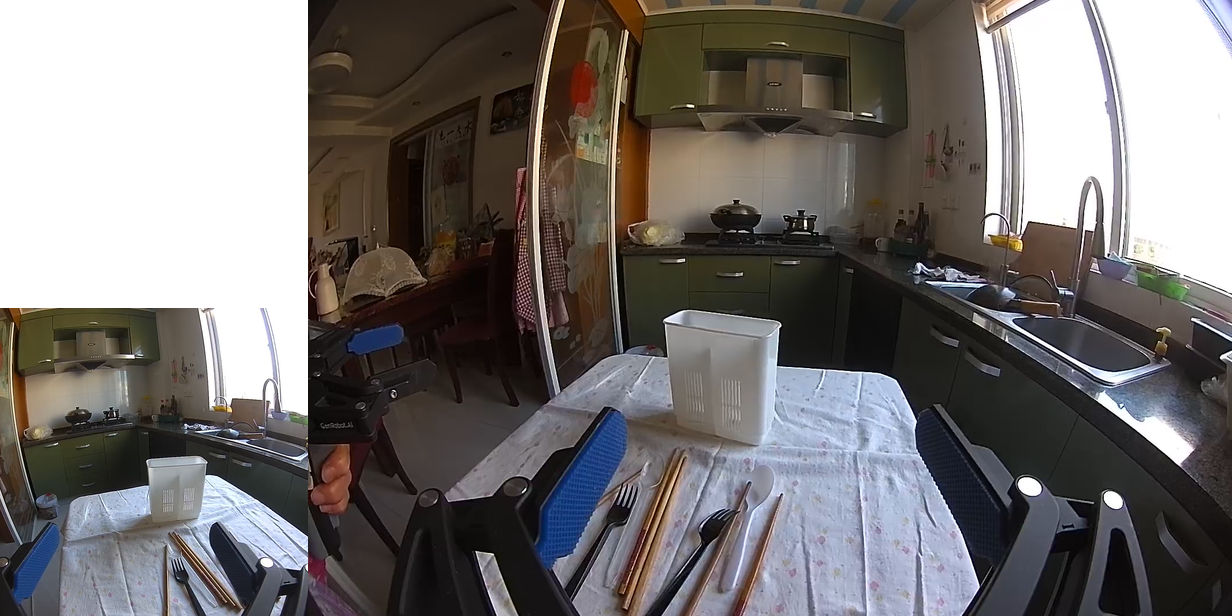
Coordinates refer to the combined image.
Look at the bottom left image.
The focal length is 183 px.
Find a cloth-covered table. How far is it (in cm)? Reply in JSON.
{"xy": [106, 582], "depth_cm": 29.5}
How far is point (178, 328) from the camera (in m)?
1.597
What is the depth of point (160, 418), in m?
2.107
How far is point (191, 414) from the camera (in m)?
1.910
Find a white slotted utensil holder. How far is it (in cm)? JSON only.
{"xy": [176, 488], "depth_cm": 42.6}
